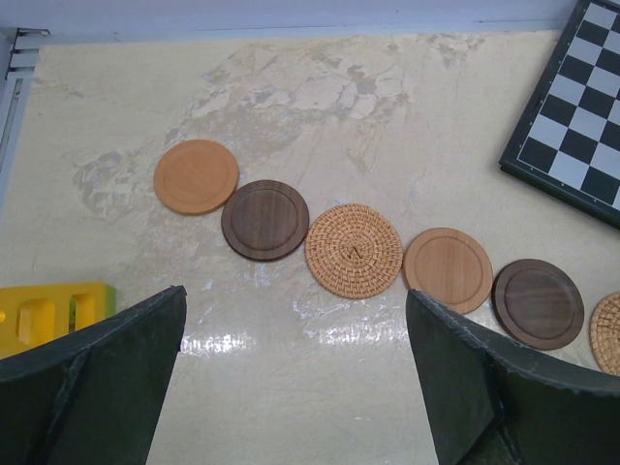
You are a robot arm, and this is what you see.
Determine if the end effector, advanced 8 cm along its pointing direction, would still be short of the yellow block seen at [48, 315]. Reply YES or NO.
NO.
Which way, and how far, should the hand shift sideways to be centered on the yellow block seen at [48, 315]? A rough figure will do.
18 cm to the left.
